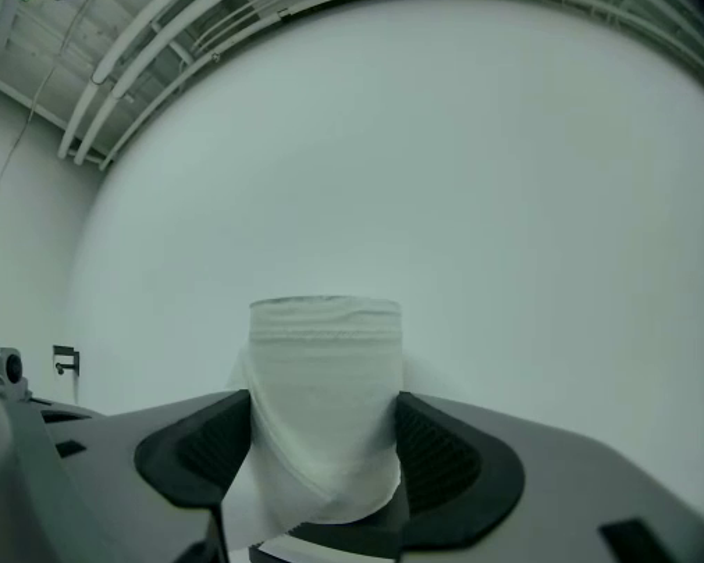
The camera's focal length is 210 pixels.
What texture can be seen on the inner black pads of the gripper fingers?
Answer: Fine ridges
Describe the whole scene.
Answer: A gripper with two grey and black fingers holds a soft-looking white item between its tips. Behind it is a large, plain pale wall that looks curved through the wide lens. Pipes run along the ceiling above, and a small dark fixture is at the left.
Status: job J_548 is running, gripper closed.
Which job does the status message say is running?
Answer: J_548
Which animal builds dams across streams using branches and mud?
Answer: Beavers build dams across streams using branches and mud.
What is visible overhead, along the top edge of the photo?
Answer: A ceiling with exposed pipes
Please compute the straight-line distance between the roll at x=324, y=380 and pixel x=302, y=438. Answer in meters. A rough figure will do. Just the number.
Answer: 0.03
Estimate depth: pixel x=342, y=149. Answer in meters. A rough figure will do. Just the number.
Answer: 0.21
